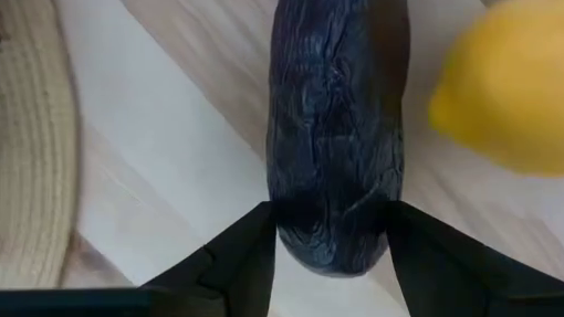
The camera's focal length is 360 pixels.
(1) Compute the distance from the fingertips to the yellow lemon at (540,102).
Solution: 0.062 metres
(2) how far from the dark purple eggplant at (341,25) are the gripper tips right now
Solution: 0.056 metres
